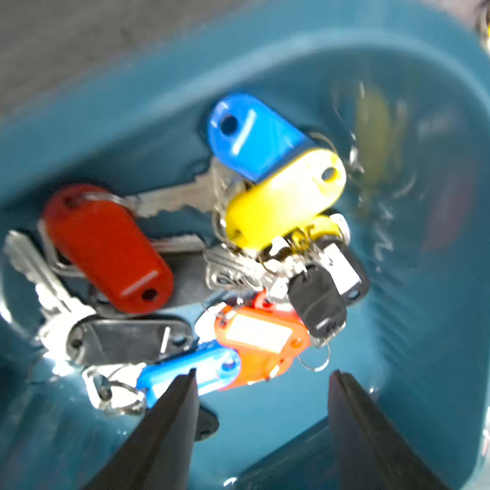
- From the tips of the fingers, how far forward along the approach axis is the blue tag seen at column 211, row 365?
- 1 inch
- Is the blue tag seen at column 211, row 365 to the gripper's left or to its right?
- left
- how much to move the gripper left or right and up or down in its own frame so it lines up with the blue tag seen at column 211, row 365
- left by 1 inch, down by 1 inch
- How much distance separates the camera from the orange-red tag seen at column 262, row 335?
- 5 inches
